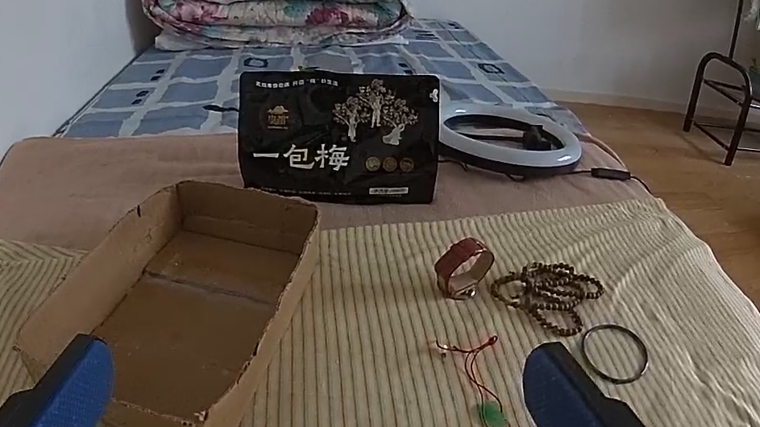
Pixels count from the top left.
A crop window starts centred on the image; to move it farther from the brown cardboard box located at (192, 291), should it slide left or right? right
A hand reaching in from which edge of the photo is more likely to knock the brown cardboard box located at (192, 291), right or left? left
